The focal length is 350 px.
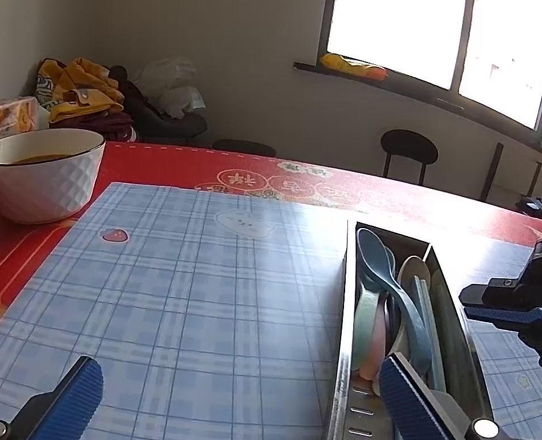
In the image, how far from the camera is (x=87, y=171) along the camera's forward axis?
0.310 meters

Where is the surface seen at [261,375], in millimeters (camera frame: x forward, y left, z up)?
(194, 5, -93)

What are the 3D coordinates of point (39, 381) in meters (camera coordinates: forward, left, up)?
(0.149, 0.131, -0.089)

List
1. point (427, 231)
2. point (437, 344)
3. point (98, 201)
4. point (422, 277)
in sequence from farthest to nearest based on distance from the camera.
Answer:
point (427, 231)
point (98, 201)
point (422, 277)
point (437, 344)

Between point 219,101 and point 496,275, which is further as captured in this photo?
point 219,101

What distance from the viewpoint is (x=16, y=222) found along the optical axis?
289 millimetres

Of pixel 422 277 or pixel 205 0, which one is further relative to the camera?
pixel 205 0

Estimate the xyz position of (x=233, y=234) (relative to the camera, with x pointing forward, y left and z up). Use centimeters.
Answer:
(34.8, 3.8, -1.5)

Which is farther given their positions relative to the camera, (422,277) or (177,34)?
(177,34)

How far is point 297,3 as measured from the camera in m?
1.122

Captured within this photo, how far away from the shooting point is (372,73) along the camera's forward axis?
4.022 ft

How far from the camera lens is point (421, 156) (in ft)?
4.277

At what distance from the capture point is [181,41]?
3.735 feet

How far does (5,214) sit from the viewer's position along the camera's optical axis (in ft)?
0.919

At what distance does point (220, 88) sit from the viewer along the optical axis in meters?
1.226

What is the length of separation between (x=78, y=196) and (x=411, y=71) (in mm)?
1511

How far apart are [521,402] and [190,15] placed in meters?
1.364

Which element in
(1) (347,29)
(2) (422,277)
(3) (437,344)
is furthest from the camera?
(1) (347,29)

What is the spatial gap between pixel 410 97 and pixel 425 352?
4.376ft

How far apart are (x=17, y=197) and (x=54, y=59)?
77.1 cm

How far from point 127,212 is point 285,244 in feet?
0.563

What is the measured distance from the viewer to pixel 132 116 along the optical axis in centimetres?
92.4

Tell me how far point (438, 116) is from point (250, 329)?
1432 millimetres
